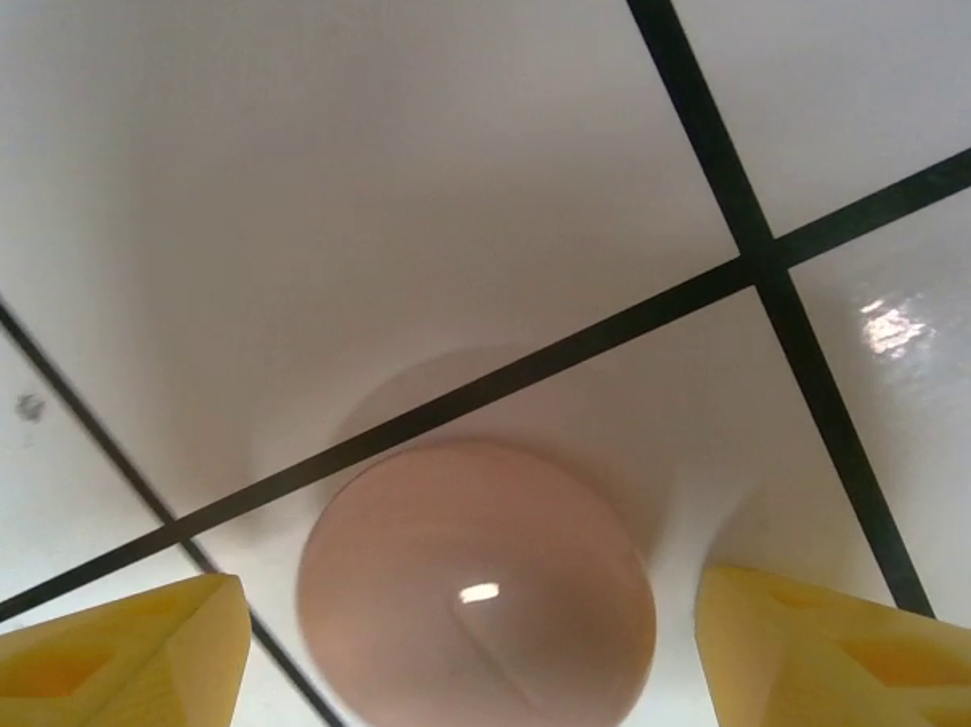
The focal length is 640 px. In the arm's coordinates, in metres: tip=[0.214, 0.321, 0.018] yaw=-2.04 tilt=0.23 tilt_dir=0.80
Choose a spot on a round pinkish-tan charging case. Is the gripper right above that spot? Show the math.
Round pinkish-tan charging case: at (477, 599)
Where the gripper would land: (471, 603)
Gap right in the picture ≈ 0.002 m
Gap up in the picture ≈ 0.007 m
Picture right, in the arm's axes = (cos(yaw), sin(yaw)) = (cos(-2.04), sin(-2.04)) = (-0.452, -0.892)
Picture up, in the arm's axes = (-sin(yaw), cos(yaw)) = (0.892, -0.452)
Move = gap right · picture right + gap up · picture up = 0.002 · (-0.452, -0.892) + 0.007 · (0.892, -0.452) = (0.005, -0.005) m
Goal = tip + move = (0.214, 0.321) + (0.005, -0.005) = (0.219, 0.316) m
Distance to move = √(0.005² + (-0.005)²) = 0.007 m
Lined up (within 0.02 m)? 0.007 < 0.02, so yes
